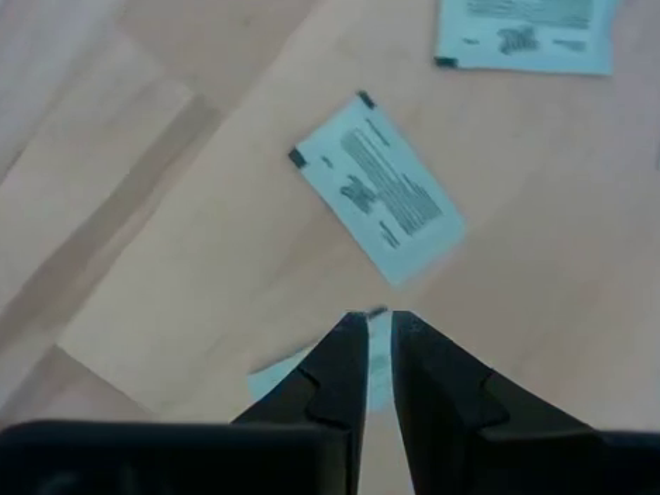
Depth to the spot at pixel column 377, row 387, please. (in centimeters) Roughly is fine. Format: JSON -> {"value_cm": 17}
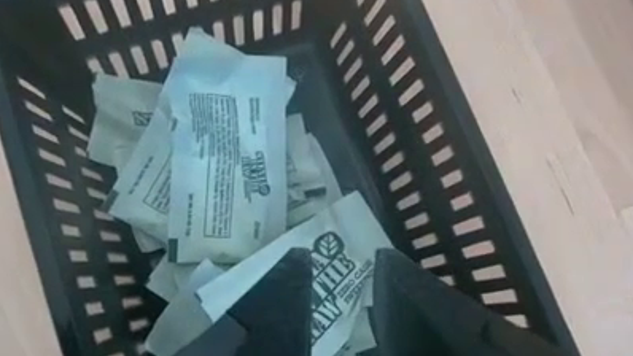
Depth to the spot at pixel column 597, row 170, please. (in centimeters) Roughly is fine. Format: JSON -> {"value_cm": 20}
